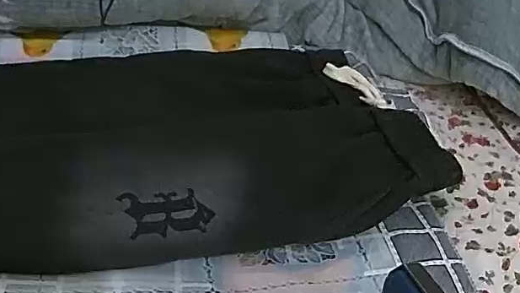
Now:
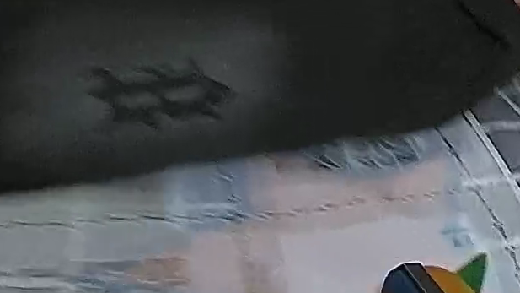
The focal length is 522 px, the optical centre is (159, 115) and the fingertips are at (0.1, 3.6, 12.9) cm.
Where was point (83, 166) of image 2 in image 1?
[116, 260]
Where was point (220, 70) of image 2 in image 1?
[207, 196]
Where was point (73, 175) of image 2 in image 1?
[109, 265]
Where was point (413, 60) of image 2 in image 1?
[340, 188]
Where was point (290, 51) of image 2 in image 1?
[256, 181]
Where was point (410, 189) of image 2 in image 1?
[326, 276]
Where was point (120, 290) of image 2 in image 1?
out of view
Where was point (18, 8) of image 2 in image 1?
[65, 140]
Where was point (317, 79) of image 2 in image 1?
[271, 203]
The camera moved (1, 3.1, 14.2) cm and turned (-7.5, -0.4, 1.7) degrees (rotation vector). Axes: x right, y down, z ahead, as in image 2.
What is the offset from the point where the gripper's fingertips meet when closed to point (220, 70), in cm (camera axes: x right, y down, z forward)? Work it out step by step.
Match in image 1: (207, 196)
Lens distortion: small
Corrected for the turn = (207, 196) rotated by (7.5, 0.4, -1.7) degrees = (211, 126)
Disparity in y = 126 − 70 = 56 px
Pixels from centre = 126 − 115 = 11 px
Depth = (focal length × move down − pixels from centre × move ahead) ÷ disparity = (522 × 3.1 − 11 × 14.2) ÷ 56 = (1618.2 − 156.2) ÷ 56 = 1462 ÷ 56 = 26.1 cm
Right of the camera = (x − centre x) × depth ÷ focal length = (220 − 159) × 26.1 ÷ 522 = 3.1 cm
Down from the camera = (y − centre y) × depth ÷ focal length = (70 − 115) × 26.1 ÷ 522 = -2.2 cm
Offset = (right, down, depth) − fingertips = (3.1, -2.2, 26.1) − (0.1, 3.6, 12.9) = (3.0, -5.8, 13.2) cm
Is that point where the fingertips would close? no
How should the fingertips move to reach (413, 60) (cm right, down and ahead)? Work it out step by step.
Match in image 1: (340, 188)
Lens distortion: too large to triangulate
Depth by eye ≈ 26.4 cm
Right of the camera ≈ 14.0 cm
Down from the camera ≈ -3.1 cm
Offset = (right, down, depth) − fingertips = (14.0, -3.1, 26.4) − (0.1, 3.6, 12.9) = (13.9, -6.7, 13.5) cm
Is that point where the fingertips would close? no
